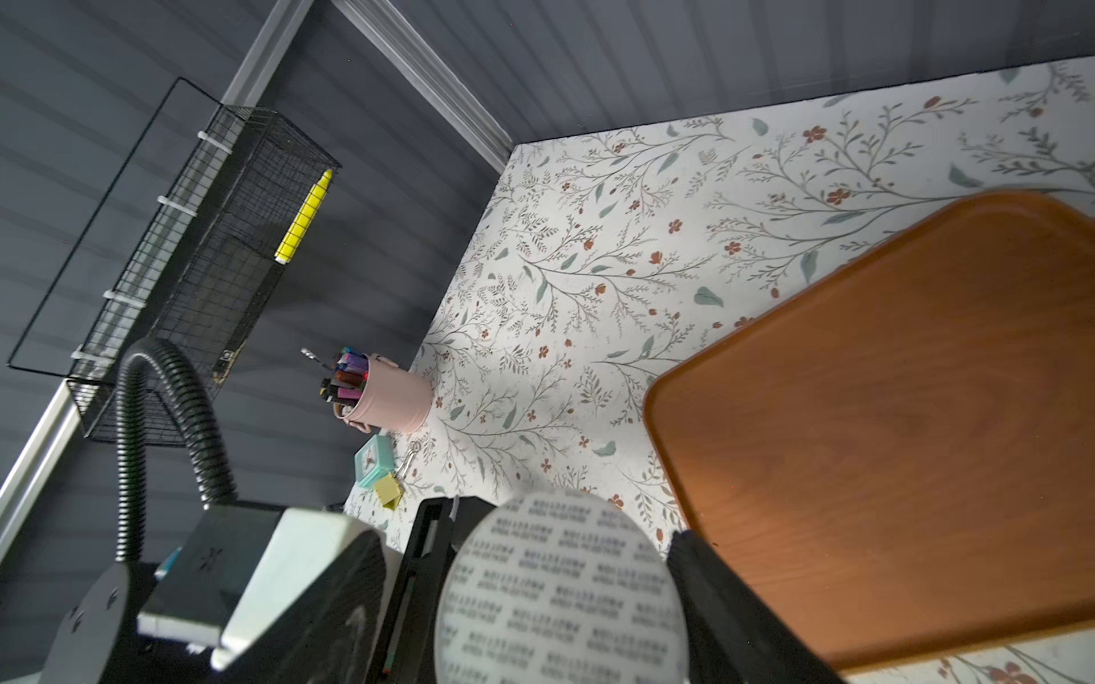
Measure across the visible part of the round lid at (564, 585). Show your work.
Physical size ≈ 4.5 cm
Endpoints: (444, 585), (674, 585)
Size in the image = 674 - 444 = 230 px
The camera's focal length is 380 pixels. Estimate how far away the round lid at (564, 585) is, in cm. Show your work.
Depth = focal length * physical size / size in the image = 380 * 4.5 / 230 = 7.4 cm
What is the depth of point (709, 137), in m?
0.45
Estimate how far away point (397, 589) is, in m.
0.16
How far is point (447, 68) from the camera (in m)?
0.65
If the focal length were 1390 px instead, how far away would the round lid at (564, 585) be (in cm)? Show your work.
Depth = focal length * physical size / size in the image = 1390 * 4.5 / 230 = 27.2 cm
